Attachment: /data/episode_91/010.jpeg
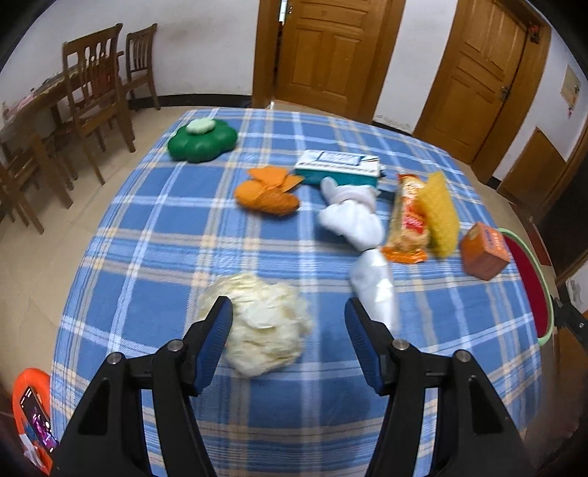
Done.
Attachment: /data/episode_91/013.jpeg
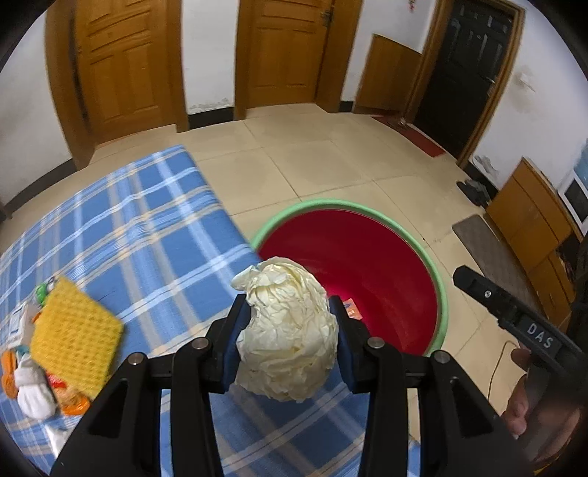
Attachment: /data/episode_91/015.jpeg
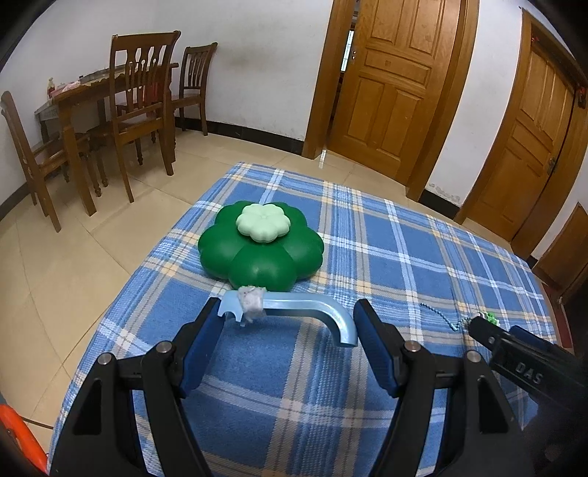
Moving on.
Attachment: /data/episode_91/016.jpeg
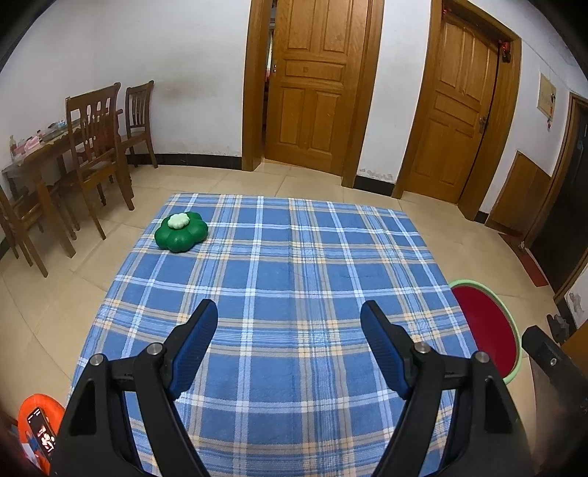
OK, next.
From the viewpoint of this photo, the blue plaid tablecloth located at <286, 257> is 0.354 m away.
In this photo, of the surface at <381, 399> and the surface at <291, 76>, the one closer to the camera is the surface at <381, 399>.
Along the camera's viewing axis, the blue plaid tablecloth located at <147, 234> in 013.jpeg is 0.207 m out.
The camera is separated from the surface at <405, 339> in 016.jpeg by 0.077 m.
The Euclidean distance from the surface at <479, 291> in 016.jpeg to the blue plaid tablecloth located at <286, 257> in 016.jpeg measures 0.428 m.
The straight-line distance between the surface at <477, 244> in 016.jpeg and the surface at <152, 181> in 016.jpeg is 2.895 m.
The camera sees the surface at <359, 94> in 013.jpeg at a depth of 1.762 m.
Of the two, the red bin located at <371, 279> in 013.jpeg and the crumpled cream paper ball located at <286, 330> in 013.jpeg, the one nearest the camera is the crumpled cream paper ball.
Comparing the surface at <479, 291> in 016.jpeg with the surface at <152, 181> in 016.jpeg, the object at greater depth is the surface at <152, 181> in 016.jpeg.
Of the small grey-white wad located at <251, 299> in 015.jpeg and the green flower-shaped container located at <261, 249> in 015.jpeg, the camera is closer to the small grey-white wad.
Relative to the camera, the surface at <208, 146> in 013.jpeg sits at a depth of 1.292 m.
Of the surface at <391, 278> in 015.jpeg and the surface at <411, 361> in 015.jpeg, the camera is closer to the surface at <411, 361> in 015.jpeg.
